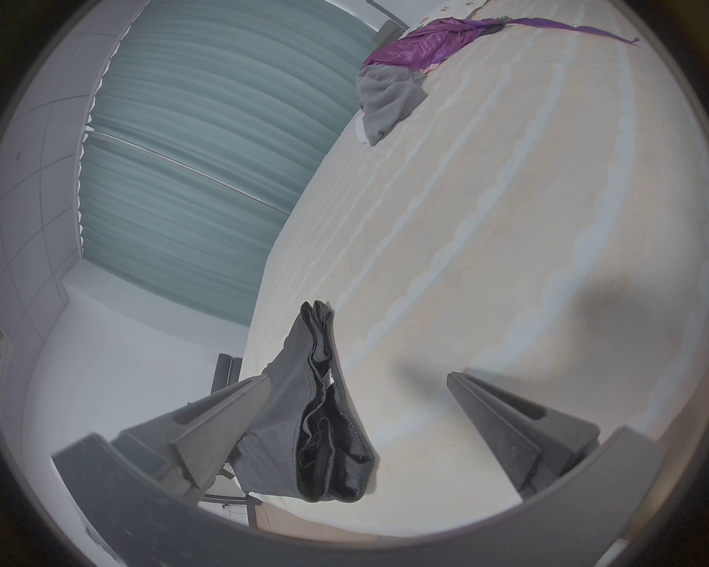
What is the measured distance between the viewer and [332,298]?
0.832 feet

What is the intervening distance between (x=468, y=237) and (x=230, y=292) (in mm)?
2400

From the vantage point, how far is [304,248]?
1.611 feet

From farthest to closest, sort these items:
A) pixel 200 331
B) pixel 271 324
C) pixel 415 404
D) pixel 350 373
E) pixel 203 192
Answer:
pixel 200 331, pixel 203 192, pixel 271 324, pixel 350 373, pixel 415 404

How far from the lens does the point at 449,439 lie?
8.1cm

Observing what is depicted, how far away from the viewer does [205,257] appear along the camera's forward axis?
5.398 feet

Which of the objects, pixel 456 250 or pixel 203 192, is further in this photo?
pixel 203 192

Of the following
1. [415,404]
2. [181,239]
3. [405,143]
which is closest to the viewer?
[415,404]

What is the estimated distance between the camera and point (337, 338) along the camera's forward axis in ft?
0.688

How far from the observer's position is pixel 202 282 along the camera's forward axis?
1804 millimetres

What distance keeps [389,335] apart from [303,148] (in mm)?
1630

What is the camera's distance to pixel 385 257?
0.191m

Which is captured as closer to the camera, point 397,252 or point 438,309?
point 438,309

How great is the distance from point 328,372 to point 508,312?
6.90 inches

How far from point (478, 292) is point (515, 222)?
0.168 feet

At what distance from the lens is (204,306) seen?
1.999m

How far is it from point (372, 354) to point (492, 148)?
20.6 centimetres

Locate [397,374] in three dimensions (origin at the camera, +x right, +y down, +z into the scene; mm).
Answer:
(32, 66, 130)

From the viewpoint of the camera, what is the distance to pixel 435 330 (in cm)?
11.9

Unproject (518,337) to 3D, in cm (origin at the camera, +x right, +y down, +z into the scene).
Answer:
(8.3, 2.7, 7.5)

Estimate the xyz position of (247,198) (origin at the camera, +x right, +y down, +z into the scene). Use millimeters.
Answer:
(-902, -725, 1415)

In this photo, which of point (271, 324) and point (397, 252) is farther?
point (271, 324)

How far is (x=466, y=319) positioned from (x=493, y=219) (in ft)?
0.230
